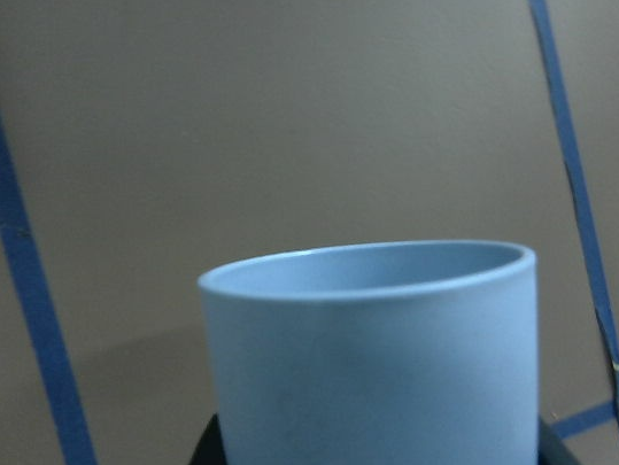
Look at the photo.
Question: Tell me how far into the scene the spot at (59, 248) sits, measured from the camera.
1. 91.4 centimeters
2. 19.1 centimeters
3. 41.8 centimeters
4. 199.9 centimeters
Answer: 2

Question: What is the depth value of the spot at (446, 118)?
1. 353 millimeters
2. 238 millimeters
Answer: 2

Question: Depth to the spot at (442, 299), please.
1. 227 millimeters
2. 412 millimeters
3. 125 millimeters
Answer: 3

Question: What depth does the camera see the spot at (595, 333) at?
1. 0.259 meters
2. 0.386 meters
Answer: 1

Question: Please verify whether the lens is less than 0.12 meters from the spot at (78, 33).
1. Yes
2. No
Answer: 2

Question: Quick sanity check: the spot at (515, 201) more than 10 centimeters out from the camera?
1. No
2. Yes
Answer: 2

